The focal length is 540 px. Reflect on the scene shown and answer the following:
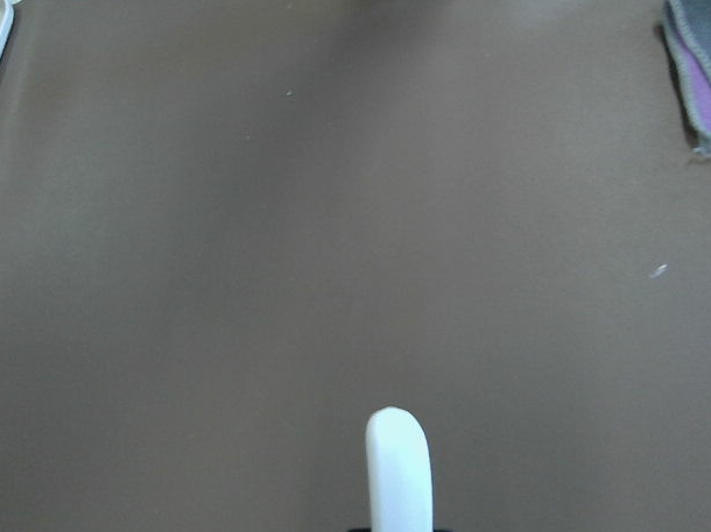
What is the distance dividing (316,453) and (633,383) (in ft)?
0.55

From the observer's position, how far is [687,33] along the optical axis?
33.2 centimetres

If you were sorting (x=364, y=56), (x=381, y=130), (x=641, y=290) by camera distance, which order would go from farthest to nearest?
(x=364, y=56) → (x=381, y=130) → (x=641, y=290)

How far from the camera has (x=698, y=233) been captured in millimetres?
294

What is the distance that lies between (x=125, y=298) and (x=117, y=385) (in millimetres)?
57

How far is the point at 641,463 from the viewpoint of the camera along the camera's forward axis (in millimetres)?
258

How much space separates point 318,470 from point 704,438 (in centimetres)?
19.0

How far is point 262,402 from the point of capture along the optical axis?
0.31 m

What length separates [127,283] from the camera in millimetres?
353

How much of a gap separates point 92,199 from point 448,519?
31.5 centimetres

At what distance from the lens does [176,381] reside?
32.1cm

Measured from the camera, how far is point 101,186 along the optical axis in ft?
1.27

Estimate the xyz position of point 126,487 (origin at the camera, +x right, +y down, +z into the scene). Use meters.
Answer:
(-0.129, 0.125, 0.303)

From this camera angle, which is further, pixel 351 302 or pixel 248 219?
pixel 248 219

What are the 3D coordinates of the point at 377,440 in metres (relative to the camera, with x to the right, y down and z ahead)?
(0.006, 0.047, 0.143)

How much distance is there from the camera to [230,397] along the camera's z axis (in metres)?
0.31

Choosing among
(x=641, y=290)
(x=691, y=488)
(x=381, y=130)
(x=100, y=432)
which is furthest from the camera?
(x=381, y=130)

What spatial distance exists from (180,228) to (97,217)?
0.07 m

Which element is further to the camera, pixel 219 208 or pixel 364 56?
pixel 364 56

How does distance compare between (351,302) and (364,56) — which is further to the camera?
(364,56)

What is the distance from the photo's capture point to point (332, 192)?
0.35 m

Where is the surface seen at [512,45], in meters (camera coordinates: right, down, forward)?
(0.106, -0.149, 0.364)

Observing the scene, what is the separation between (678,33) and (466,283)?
0.21 m
